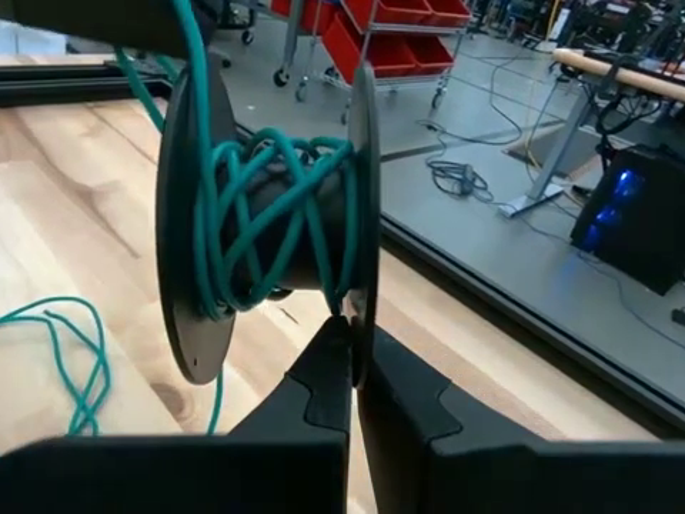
Query: Which is the more distant of point x=661, y=117 and the black spool at pixel x=194, y=244? Tell me briefly.
Result: Point x=661, y=117 is the more distant one.
Query: Checking: how far is point x=334, y=104 from my camera right now (m)? Tell me briefly.
Result: The depth is 3.24 m.
Query: What is the true 3D distance from the black spool at pixel x=194, y=244 to point x=490, y=123 (m)? Tell me briefly.
Result: roughly 3.99 m
Query: How far into the scene is point x=330, y=274, counting from the camera (m)? Tell me briefly.
Result: Depth: 0.10 m.
Query: From the camera, how far is point x=288, y=477 (m)? Tell me briefly.
Result: 0.03 m.
Query: From the camera, how far is point x=675, y=119 (m)? Tell me briefly.
Result: Maybe 2.12 m.
Query: Tell me how far into the scene point x=490, y=123 sits, measured from the camera. (Unit: m) Tell me briefly.
Result: Close to 3.75 m.
